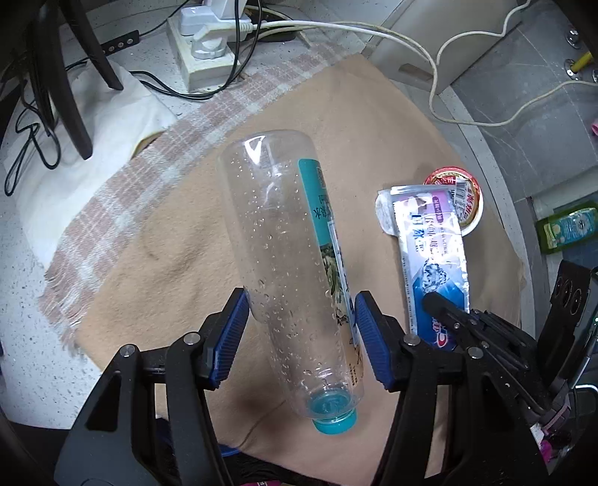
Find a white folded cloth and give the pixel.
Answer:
(105,123)

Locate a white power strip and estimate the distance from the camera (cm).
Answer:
(208,74), 16.4 cm

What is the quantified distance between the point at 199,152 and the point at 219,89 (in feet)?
0.266

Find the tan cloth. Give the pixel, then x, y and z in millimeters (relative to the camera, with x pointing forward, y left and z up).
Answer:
[157,262], at (125, 90, -15)

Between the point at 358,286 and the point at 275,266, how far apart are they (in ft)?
0.347

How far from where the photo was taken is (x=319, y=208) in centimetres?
9.6

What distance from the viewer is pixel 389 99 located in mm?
277

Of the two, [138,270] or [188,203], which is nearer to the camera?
[138,270]

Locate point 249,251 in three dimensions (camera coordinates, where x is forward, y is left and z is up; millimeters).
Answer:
(95, 21, -5)

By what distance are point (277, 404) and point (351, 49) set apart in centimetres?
46.1

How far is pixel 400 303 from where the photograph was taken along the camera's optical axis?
7.49 inches

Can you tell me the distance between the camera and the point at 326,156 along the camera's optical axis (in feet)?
0.651

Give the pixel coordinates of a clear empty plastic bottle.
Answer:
(287, 257)

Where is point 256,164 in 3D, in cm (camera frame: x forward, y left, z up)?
(8.8, 1.8, 3.0)

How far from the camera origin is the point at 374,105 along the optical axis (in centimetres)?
25.7

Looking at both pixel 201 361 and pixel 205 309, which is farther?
pixel 205 309

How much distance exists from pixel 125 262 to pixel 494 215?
55.9cm

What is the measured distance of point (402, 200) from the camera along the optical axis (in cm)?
19.2

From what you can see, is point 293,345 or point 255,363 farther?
point 255,363

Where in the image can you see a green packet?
[569, 228]

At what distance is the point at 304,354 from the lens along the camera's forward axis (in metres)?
0.094

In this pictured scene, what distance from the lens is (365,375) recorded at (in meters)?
0.159
